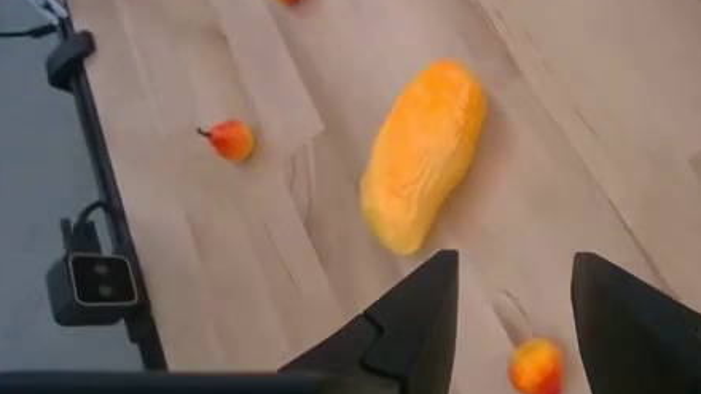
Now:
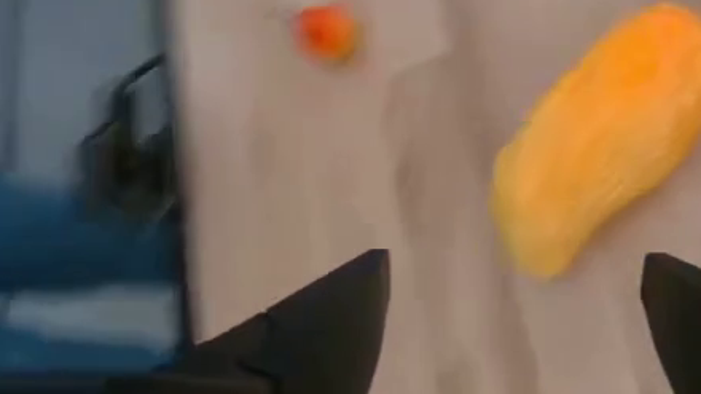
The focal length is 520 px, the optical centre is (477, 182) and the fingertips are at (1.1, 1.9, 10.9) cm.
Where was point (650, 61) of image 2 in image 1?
[432, 97]
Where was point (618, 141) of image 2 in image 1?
[426, 148]
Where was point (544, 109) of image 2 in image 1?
[378, 143]
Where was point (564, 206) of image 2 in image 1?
[406, 199]
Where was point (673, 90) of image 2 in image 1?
[450, 110]
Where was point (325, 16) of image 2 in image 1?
[227, 128]
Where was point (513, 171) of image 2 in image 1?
[371, 189]
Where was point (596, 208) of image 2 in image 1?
[427, 193]
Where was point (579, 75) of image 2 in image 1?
[393, 116]
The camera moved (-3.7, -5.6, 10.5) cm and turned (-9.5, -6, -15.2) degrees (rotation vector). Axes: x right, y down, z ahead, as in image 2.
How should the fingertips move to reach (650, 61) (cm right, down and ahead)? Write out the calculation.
In image 1: (432, 97)
Lens distortion: small
Corrected for the turn = (432, 97) rotated by (9.5, 6, 15.2) degrees = (522, 4)
Parallax in x = 522 - 650 = -128 px
Pixels from centre = 522 - 477 = 45 px
Depth = (focal length * move right - pixels from centre * move ahead) / parallax = (520 * (-3.7) - 45 * 10.5) / (-128) = (-1924 - 472.5) / (-128) = -2396.5 / (-128) = 18.7 cm
Right of the camera = (x - centre x) * depth / focal length = (650 - 477) * 18.7 / 520 = 6.2 cm
Down from the camera = (y - centre y) * depth / focal length = (61 - 182) * 18.7 / 520 = -4.4 cm
Offset = (right, down, depth) - fingertips = (6.2, -4.4, 18.7) - (1.1, 1.9, 10.9) = (5.1, -6.3, 7.8) cm
Would the fingertips close on that exact spot? no
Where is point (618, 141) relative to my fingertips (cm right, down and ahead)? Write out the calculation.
In image 1: (426, 148)
Lens distortion: small
Corrected for the turn = (426, 148) rotated by (9.5, 6, 15.2) degrees = (502, 56)
Parallax in x = 502 - 618 = -116 px
Pixels from centre = 502 - 477 = 25 px
Depth = (focal length * move right - pixels from centre * move ahead) / parallax = (520 * (-3.7) - 25 * 10.5) / (-116) = (-1924 - 262.5) / (-116) = -2186.5 / (-116) = 18.8 cm
Right of the camera = (x - centre x) * depth / focal length = (618 - 477) * 18.8 / 520 = 5.1 cm
Down from the camera = (y - centre y) * depth / focal length = (141 - 182) * 18.8 / 520 = -1.5 cm
Offset = (right, down, depth) - fingertips = (5.1, -1.5, 18.8) - (1.1, 1.9, 10.9) = (4.0, -3.4, 7.9) cm
Would the fingertips close on that exact spot? no
